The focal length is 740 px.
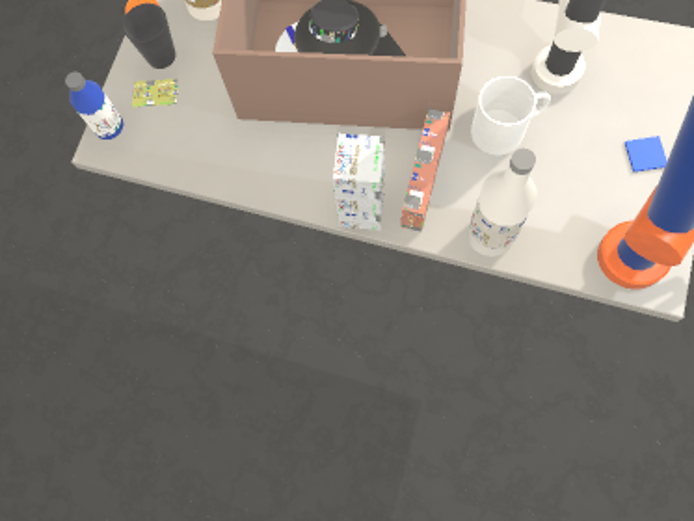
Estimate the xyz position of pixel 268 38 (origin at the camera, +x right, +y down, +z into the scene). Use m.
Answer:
(-0.149, -0.422, 1.382)

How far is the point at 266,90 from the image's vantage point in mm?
1226

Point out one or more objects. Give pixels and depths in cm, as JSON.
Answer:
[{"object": "cup", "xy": [146, 26], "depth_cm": 133.9}, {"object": "box", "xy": [425, 170], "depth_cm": 120.3}]

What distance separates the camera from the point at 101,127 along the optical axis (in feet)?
4.24

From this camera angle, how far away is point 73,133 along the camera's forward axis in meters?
2.36

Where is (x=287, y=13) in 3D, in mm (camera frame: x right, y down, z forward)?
(-115, -472, 1395)

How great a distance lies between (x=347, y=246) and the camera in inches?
86.88

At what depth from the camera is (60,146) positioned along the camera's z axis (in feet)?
7.70

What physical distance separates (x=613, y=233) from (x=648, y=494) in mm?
1058

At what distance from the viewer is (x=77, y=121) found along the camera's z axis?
2.37 meters

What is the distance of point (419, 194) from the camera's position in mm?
1191

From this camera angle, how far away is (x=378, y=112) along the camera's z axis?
126.9cm
